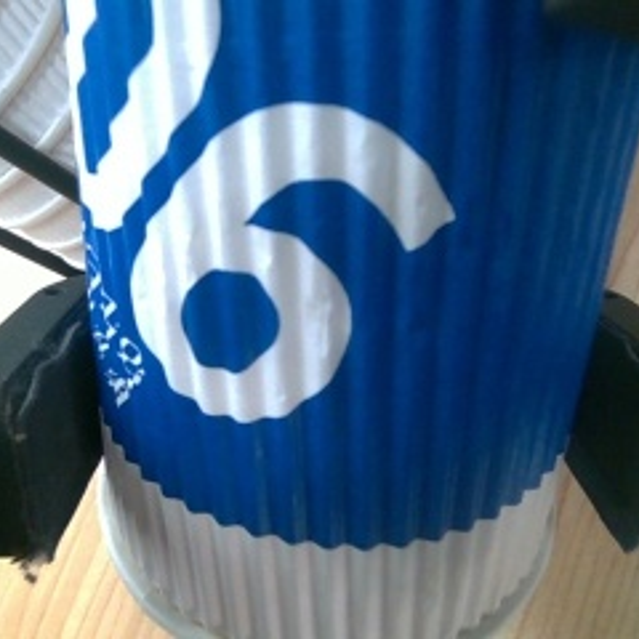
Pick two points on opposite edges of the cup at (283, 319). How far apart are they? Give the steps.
True span ~ 6.2 cm
Endpoints: (91, 319), (595, 319)
Span in the image = 595 - 91 = 504 px
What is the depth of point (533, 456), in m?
0.072
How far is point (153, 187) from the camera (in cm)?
5.9
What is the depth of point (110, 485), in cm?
8.6
